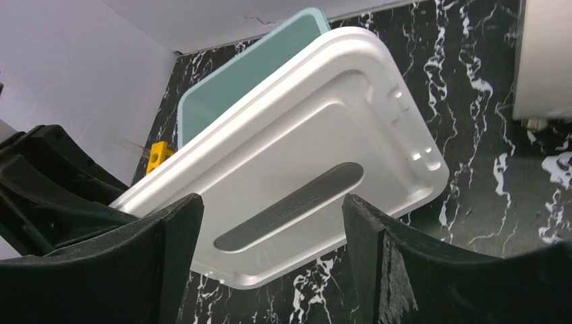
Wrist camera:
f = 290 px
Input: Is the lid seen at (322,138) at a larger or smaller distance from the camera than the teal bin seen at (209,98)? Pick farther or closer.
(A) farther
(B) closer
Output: B
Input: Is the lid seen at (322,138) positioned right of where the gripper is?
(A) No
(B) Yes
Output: B
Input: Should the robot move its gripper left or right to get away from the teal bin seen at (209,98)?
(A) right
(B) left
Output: A
